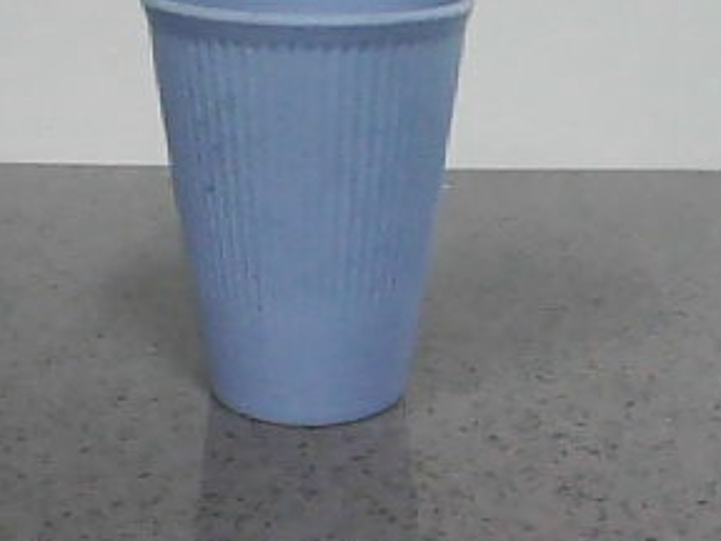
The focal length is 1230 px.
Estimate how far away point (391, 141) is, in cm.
29.1
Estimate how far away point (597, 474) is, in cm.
31.5
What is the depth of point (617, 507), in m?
0.299
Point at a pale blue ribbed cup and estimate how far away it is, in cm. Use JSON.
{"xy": [301, 191], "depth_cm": 29.1}
